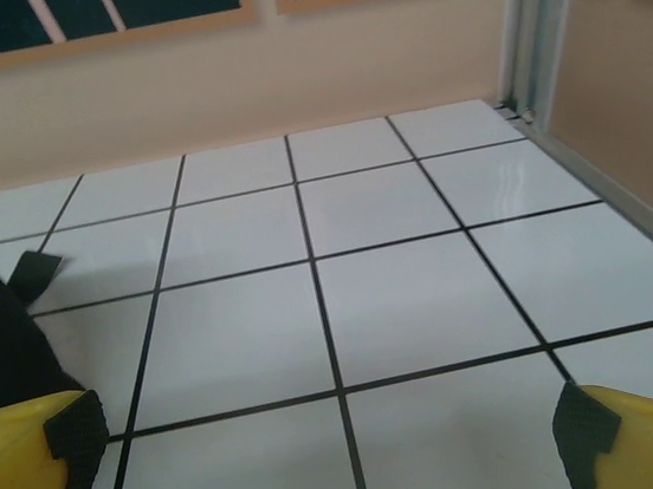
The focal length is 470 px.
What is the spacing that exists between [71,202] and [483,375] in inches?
14.33

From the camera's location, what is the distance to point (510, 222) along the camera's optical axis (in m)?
0.302

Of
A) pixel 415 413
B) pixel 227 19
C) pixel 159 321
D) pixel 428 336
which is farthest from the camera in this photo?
pixel 227 19

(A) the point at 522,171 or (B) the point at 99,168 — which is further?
(B) the point at 99,168

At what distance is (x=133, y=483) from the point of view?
0.640 ft

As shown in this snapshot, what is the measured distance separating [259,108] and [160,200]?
0.492ft

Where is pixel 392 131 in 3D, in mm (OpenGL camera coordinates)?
(60, 104, -431)

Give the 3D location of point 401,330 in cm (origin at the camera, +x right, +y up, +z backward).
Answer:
(3.9, -4.4, -24.3)

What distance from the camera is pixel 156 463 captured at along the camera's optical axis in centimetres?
20.1

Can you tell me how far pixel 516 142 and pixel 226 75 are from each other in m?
0.272

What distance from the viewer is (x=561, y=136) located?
1.535 ft

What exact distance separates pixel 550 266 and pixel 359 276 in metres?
0.109

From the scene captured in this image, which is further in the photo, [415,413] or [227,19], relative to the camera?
[227,19]

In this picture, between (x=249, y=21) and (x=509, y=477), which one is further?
(x=249, y=21)

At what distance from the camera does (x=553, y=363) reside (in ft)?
0.707

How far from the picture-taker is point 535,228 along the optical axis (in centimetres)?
29.4

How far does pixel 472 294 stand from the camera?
0.841 ft

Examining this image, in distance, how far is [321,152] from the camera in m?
0.415

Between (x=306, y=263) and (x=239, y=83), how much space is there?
243mm

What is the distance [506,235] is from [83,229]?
0.314m

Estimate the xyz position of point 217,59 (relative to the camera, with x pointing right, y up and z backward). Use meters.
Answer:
(-0.104, 0.175, -0.438)

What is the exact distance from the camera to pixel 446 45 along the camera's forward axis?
46.6 centimetres

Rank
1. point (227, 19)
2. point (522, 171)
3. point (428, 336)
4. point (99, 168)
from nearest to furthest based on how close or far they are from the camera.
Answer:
1. point (428, 336)
2. point (522, 171)
3. point (227, 19)
4. point (99, 168)
